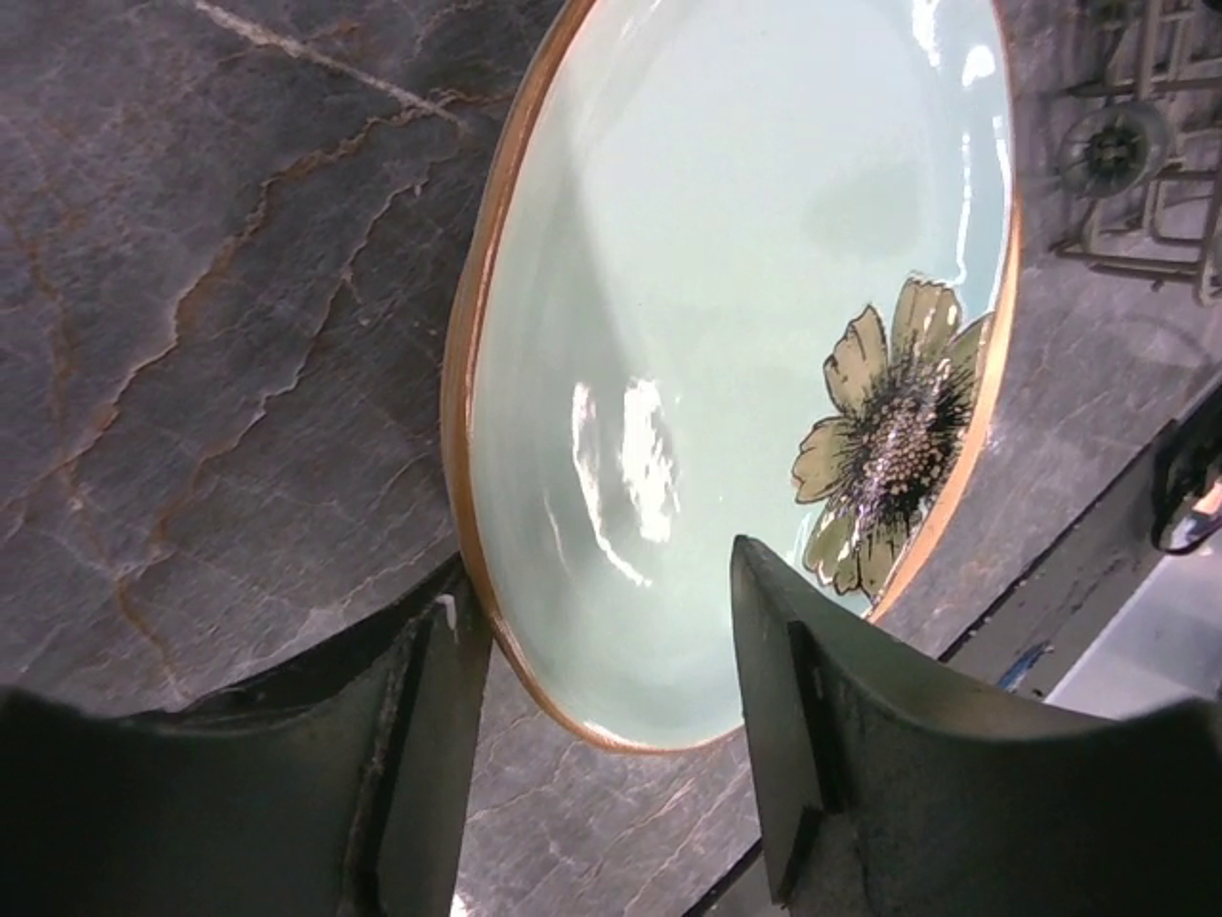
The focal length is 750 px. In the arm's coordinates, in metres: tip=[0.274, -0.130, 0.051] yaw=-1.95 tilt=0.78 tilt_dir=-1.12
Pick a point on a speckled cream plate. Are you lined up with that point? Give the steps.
Speckled cream plate: at (736, 304)
Spot straight below the gripper: (574, 528)
Error right in the image ~ 0.058 m
Error up in the image ~ 0.041 m
Image right, in the arm's axes = (cos(yaw), sin(yaw)) = (cos(-1.95), sin(-1.95)) = (-0.370, -0.929)
Image up, in the arm's axes = (-sin(yaw), cos(yaw)) = (0.929, -0.370)
Move = error right * image right + error up * image up = 0.058 * (-0.370, -0.929) + 0.041 * (0.929, -0.370) = (0.017, -0.069) m
New position = tip + move = (0.274, -0.130) + (0.017, -0.069) = (0.291, -0.199) m
Distance to move = sqrt(0.017**2 + (-0.069)**2) = 0.071 m
Lined up (within 0.02 m)? 0.071 >= 0.02, so no
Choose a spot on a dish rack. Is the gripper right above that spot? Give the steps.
Dish rack: at (1142, 161)
Spot straight below the gripper: (574, 528)
Error right in the image ~ 0.216 m
Error up in the image ~ 0.080 m
Image right, in the arm's axes = (cos(yaw), sin(yaw)) = (cos(-1.95), sin(-1.95)) = (-0.370, -0.929)
Image up, in the arm's axes = (-sin(yaw), cos(yaw)) = (0.929, -0.370)
Move = error right * image right + error up * image up = 0.216 * (-0.370, -0.929) + 0.080 * (0.929, -0.370) = (-0.006, -0.230) m
New position = tip + move = (0.274, -0.130) + (-0.006, -0.230) = (0.268, -0.360) m
Distance to move = sqrt((-0.006)**2 + (-0.230)**2) = 0.230 m
Lined up (within 0.02 m)? 0.230 >= 0.02, so no
